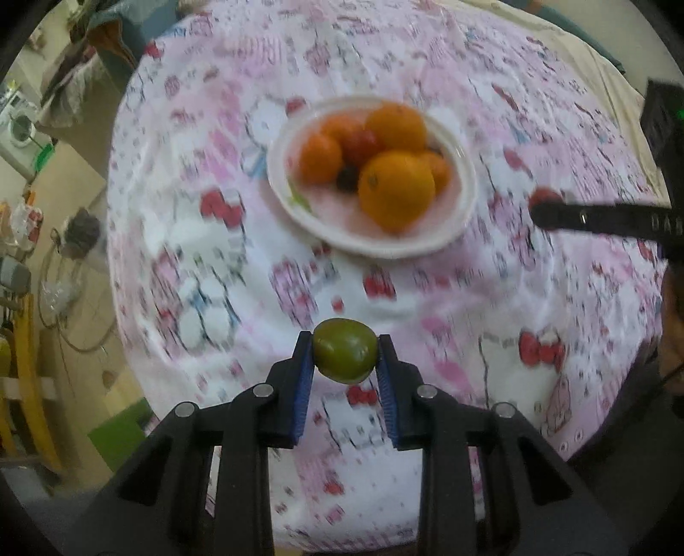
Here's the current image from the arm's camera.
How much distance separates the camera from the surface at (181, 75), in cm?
Maybe 25.1 centimeters.
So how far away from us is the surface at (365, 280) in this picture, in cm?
Roughly 20.7 centimeters from the viewpoint.
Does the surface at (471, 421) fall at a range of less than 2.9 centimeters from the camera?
no
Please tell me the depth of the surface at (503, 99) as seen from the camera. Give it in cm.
I'd say 27.9 centimeters.
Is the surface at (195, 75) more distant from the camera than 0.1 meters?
yes
